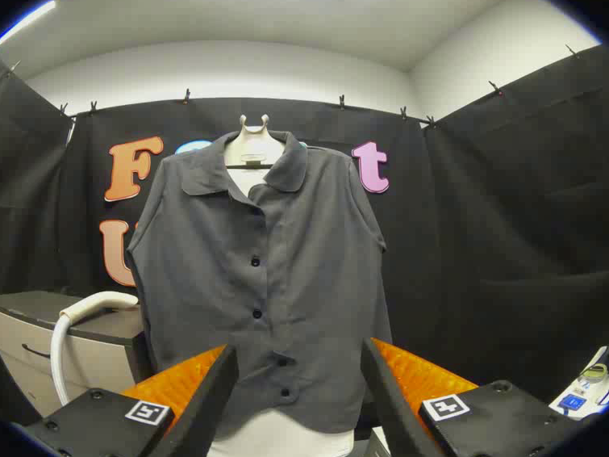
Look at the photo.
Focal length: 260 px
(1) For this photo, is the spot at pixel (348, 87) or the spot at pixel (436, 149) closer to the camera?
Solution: The spot at pixel (436, 149).
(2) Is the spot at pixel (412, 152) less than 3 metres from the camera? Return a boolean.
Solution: True
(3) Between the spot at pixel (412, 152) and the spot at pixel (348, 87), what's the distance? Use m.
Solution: About 1.27 metres.
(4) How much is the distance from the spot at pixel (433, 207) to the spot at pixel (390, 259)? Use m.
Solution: About 0.38 metres.
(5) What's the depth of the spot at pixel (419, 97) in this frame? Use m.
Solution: About 2.14 metres.
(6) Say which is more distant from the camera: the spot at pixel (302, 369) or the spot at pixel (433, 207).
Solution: The spot at pixel (433, 207).
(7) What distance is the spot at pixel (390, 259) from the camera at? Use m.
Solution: About 1.09 metres.
